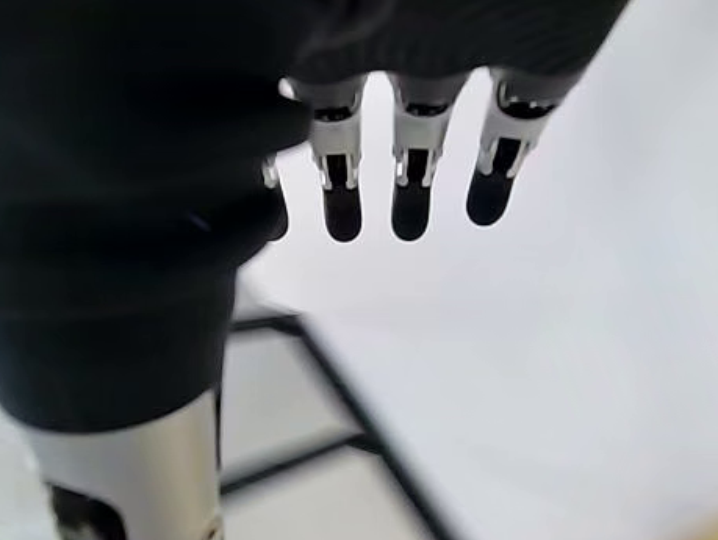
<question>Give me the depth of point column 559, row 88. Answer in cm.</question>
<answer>~10.7 centimetres</answer>
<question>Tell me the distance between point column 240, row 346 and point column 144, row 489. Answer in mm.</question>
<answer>~599 millimetres</answer>
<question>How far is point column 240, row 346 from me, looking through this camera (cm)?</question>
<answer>~63.9 centimetres</answer>
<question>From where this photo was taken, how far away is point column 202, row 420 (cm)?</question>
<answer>~6.4 centimetres</answer>
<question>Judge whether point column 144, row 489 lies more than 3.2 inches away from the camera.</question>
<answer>no</answer>
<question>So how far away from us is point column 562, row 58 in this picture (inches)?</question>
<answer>~3.1 inches</answer>
